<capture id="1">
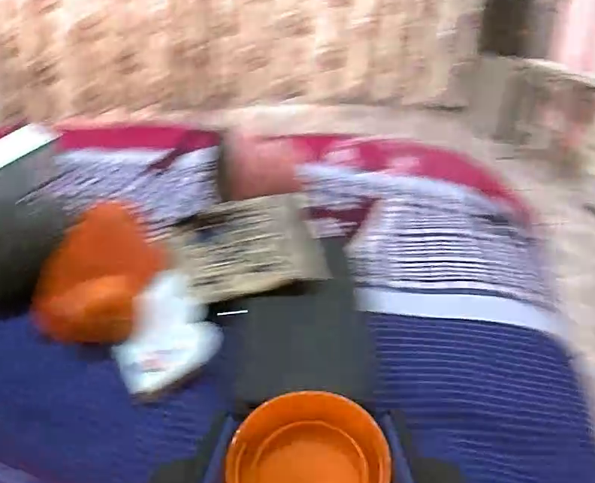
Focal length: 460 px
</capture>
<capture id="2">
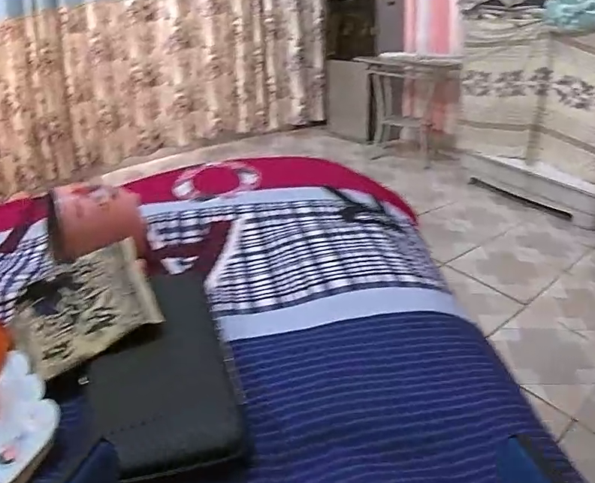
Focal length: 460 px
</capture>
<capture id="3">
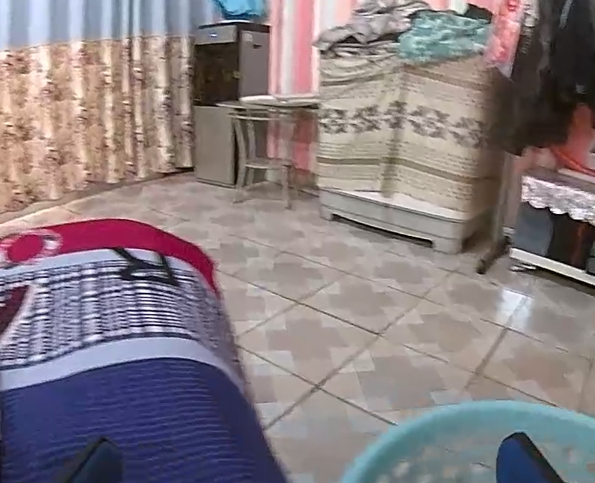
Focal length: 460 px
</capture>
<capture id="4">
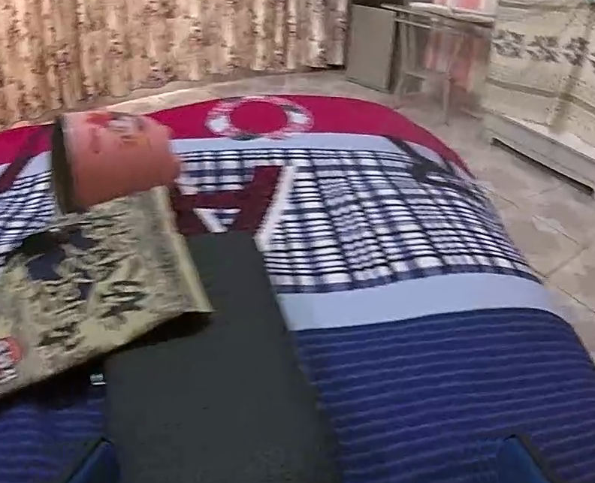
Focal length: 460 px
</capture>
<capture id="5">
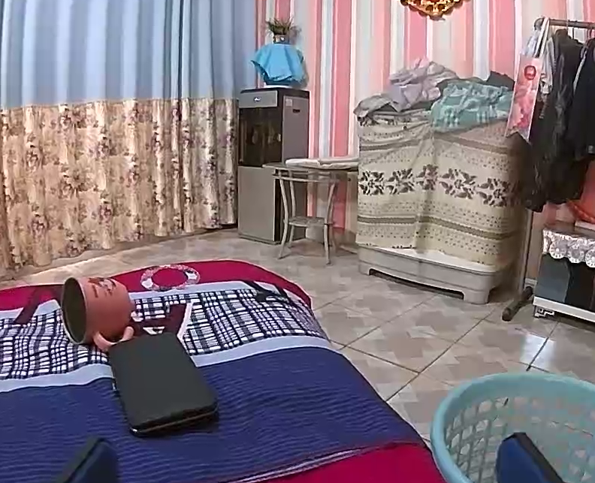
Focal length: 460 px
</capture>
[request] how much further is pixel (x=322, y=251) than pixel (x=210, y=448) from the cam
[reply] 2.507 m
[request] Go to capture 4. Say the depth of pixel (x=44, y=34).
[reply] 1.832 m
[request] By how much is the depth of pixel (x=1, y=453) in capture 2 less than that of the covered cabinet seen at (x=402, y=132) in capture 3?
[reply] 1.681 m
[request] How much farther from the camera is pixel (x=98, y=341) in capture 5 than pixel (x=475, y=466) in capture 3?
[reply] 0.179 m
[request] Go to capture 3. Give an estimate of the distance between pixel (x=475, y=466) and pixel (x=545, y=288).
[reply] 1.568 m
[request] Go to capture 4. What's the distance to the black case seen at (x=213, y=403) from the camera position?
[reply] 0.156 m
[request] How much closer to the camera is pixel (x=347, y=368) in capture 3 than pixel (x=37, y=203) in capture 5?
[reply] 1.196 m
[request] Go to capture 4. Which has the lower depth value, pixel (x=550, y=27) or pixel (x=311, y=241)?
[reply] Pixel (x=311, y=241)
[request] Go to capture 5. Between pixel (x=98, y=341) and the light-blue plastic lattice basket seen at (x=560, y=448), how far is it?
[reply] 0.533 m
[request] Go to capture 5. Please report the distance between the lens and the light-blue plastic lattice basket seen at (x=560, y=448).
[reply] 0.423 m
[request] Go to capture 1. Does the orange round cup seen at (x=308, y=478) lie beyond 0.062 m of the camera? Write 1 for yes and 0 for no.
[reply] 1
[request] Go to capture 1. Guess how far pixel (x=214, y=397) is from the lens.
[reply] 0.230 m
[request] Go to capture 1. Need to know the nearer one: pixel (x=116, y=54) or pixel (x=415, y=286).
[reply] Pixel (x=415, y=286)
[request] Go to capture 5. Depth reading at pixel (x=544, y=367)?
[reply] 1.431 m
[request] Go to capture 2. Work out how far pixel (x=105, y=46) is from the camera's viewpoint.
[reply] 2.130 m
